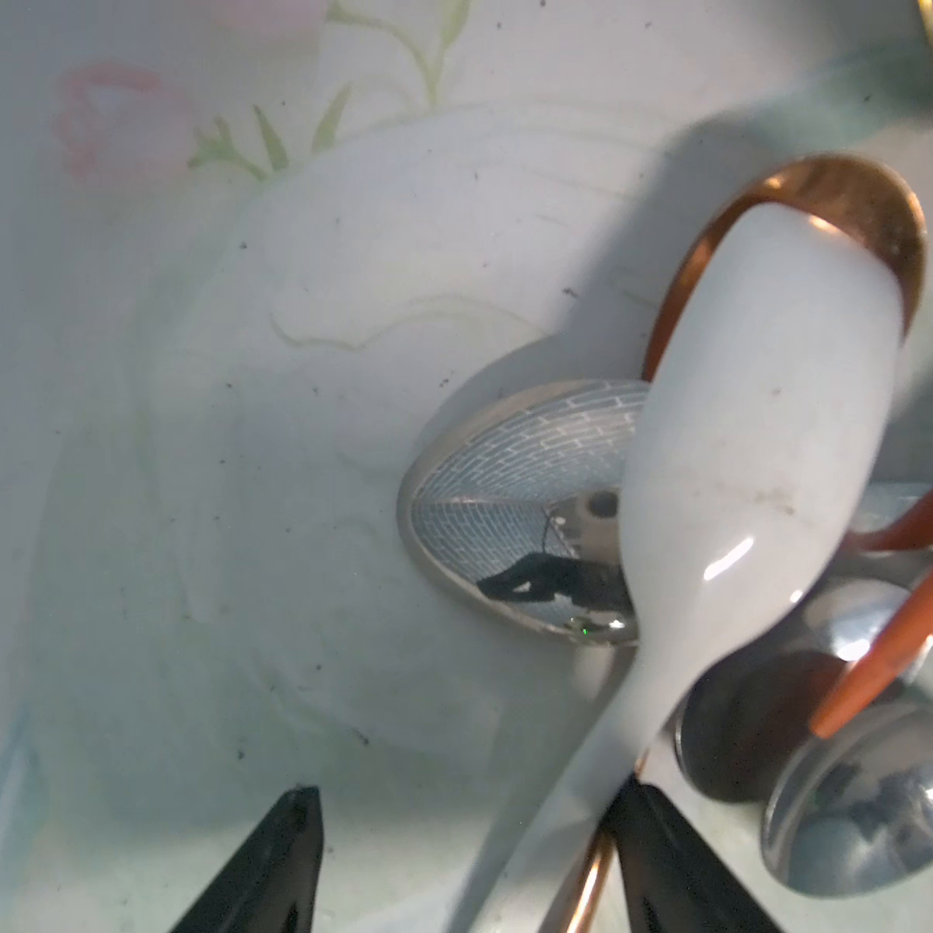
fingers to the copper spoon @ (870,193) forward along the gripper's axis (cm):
3
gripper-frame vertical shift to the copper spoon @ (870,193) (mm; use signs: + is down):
-90
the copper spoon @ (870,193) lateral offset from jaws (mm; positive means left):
-62
